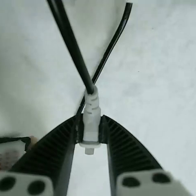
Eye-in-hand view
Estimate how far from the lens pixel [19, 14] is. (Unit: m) The depth is 0.164 m.
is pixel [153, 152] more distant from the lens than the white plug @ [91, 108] Yes
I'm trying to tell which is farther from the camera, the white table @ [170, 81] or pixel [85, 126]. I'd go with the white table @ [170, 81].
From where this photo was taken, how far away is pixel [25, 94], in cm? Pixel [25, 94] sits about 20.5 cm away.
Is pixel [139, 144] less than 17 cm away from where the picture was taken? Yes
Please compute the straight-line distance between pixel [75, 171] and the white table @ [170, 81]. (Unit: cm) That's roughly 17.5 cm.
